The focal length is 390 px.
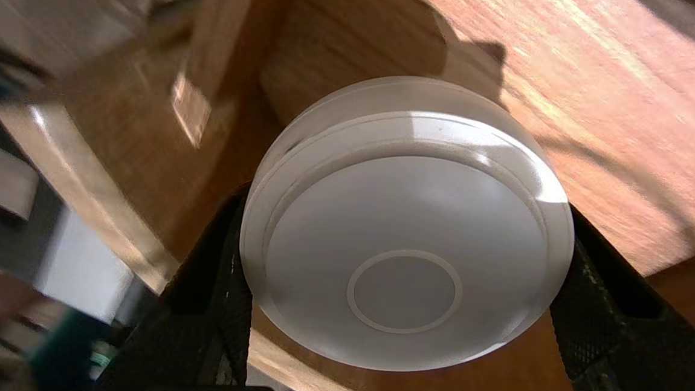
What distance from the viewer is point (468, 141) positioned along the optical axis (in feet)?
0.238

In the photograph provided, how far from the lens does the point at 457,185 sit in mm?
73

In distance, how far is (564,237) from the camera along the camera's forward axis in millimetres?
82

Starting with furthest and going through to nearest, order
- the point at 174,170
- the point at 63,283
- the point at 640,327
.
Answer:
the point at 63,283
the point at 174,170
the point at 640,327

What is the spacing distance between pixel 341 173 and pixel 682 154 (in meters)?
0.184

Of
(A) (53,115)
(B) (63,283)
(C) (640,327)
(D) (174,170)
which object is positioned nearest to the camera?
(C) (640,327)

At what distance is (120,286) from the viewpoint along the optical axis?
28.7cm

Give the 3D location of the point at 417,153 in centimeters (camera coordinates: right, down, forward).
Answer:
(1.3, -0.8, 7.2)

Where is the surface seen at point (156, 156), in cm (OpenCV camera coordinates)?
(-6.5, -1.3, 13.3)

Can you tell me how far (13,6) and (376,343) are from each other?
0.266 meters

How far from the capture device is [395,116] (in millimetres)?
72

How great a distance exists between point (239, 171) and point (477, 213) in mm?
125

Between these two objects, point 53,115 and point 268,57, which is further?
point 268,57

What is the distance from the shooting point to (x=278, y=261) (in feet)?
0.279

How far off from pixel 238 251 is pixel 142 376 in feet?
0.104

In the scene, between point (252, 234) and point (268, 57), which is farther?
point (268, 57)

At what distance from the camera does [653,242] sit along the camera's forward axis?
0.683 feet

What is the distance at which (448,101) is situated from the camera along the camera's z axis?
75 millimetres

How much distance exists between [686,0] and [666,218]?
109mm

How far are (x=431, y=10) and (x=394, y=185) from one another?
0.117 meters

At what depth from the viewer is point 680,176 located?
0.594ft

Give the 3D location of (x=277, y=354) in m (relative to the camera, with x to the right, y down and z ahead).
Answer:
(-0.030, 0.068, 0.166)

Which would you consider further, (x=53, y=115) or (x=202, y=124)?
(x=202, y=124)
